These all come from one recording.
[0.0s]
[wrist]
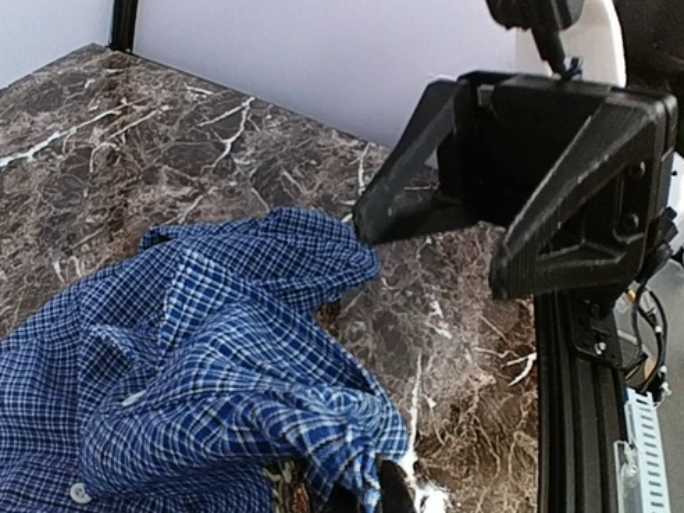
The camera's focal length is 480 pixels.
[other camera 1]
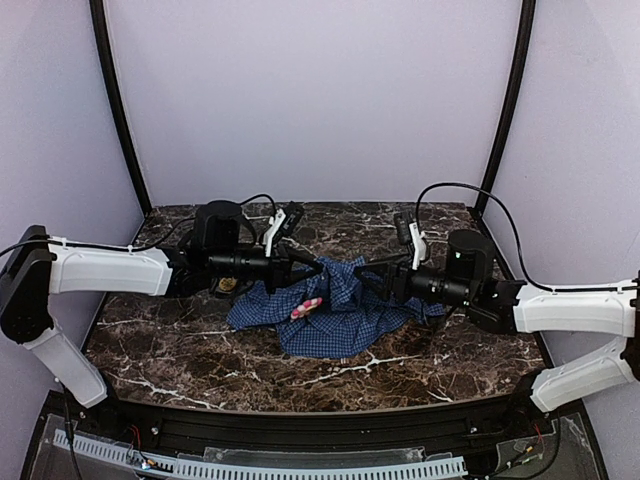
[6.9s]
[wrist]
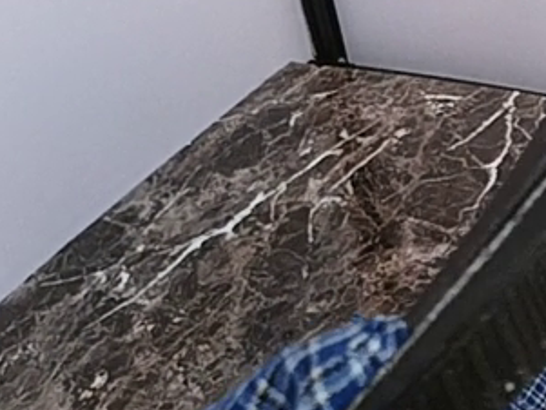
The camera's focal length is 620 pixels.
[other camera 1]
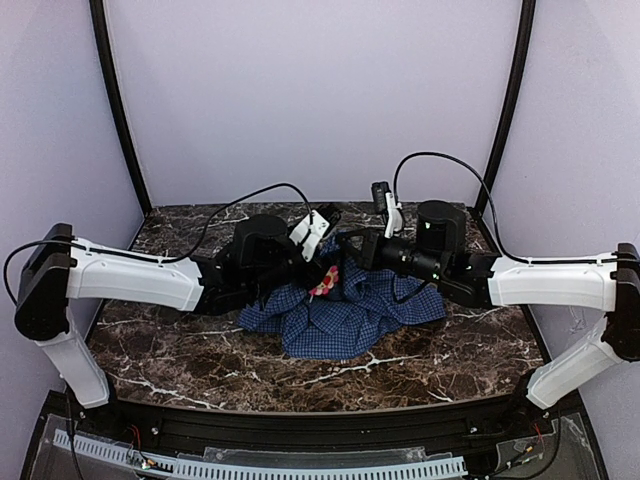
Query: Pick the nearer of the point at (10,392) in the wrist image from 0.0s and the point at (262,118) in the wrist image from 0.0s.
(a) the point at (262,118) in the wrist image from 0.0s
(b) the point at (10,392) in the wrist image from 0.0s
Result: b
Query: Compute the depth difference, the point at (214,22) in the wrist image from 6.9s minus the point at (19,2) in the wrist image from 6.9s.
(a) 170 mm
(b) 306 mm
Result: a
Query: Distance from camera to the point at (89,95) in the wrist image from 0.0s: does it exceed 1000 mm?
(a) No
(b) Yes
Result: a
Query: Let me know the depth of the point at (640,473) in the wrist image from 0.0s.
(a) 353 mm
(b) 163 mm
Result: a
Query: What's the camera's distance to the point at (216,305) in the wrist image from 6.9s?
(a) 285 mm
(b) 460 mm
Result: b
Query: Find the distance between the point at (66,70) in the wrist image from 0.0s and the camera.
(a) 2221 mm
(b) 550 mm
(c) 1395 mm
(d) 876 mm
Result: b
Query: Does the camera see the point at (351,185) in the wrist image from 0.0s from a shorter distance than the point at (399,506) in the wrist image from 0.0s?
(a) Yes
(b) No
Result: b
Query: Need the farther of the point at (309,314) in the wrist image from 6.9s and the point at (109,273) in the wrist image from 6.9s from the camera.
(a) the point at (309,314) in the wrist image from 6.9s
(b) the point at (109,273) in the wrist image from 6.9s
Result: b
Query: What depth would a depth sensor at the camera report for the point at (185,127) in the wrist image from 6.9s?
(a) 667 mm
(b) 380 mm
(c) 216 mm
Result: a
